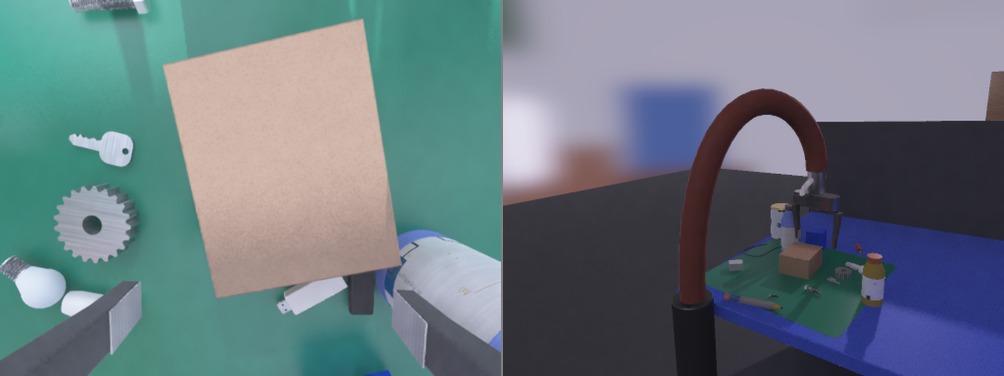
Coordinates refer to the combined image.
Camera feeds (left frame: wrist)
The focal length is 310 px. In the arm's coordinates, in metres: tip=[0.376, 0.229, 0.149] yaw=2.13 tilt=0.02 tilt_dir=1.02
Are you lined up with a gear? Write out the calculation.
Gear: pixel (87, 227)
Where the gripper would land: (264, 256)
Offset right in the image ≈ -0.102 m
Offset up in the image ≈ 0.019 m
Image right, in the arm's axes = (cos(yaw), sin(yaw)) = (cos(2.13), sin(2.13)) = (-0.531, 0.848)
Image up, in the arm's axes = (-sin(yaw), cos(yaw)) = (-0.848, -0.531)
Move = offset right × image right + offset up × image up = -0.102 × (-0.531, 0.848) + 0.019 × (-0.848, -0.531) = (0.038, -0.097) m
Goal = tip + move = (0.376, 0.229) + (0.038, -0.097) = (0.414, 0.132) m
Distance to move = √(0.038² + (-0.097)²) = 0.104 m
Lined up (within 0.02 m)? 0.104 ≥ 0.02, so no
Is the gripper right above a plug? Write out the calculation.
Plug: pixel (309, 294)
Where the gripper would land: (264, 256)
Offset right in the image ≈ 0.027 m
Offset up in the image ≈ -0.019 m
Image right, in the arm's axes = (cos(yaw), sin(yaw)) = (cos(2.13), sin(2.13)) = (-0.531, 0.848)
Image up, in the arm's axes = (-sin(yaw), cos(yaw)) = (-0.848, -0.531)
Move = offset right × image right + offset up × image up = 0.027 × (-0.531, 0.848) + (-0.019) × (-0.848, -0.531) = (0.002, 0.033) m
Goal = tip + move = (0.376, 0.229) + (0.002, 0.033) = (0.378, 0.262) m
Distance to move = √(0.002² + 0.033²) = 0.033 m
Lined up (within 0.02 m)? 0.033 ≥ 0.02, so no
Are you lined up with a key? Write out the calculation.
Key: pixel (108, 146)
Where the gripper would land: (264, 256)
Offset right in the image ≈ -0.091 m
Offset up in the image ≈ 0.065 m
Image right, in the arm's axes = (cos(yaw), sin(yaw)) = (cos(2.13), sin(2.13)) = (-0.531, 0.848)
Image up, in the arm's axes = (-sin(yaw), cos(yaw)) = (-0.848, -0.531)
Move = offset right × image right + offset up × image up = -0.091 × (-0.531, 0.848) + 0.065 × (-0.848, -0.531) = (-0.007, -0.112) m
Goal = tip + move = (0.376, 0.229) + (-0.007, -0.112) = (0.369, 0.117) m
Distance to move = √((-0.007)² + (-0.112)²) = 0.112 m
Lined up (within 0.02 m)? 0.112 ≥ 0.02, so no
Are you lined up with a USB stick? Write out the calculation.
USB stick: pixel (361, 293)
Where the gripper would land: (264, 256)
Offset right in the image ≈ 0.057 m
Offset up in the image ≈ -0.018 m
Image right, in the arm's axes = (cos(yaw), sin(yaw)) = (cos(2.13), sin(2.13)) = (-0.531, 0.848)
Image up, in the arm's axes = (-sin(yaw), cos(yaw)) = (-0.848, -0.531)
Move = offset right × image right + offset up × image up = 0.057 × (-0.531, 0.848) + (-0.018) × (-0.848, -0.531) = (-0.015, 0.058) m
Goal = tip + move = (0.376, 0.229) + (-0.015, 0.058) = (0.361, 0.287) m
Distance to move = √((-0.015)² + 0.058²) = 0.060 m
Lined up (within 0.02 m)? 0.060 ≥ 0.02, so no
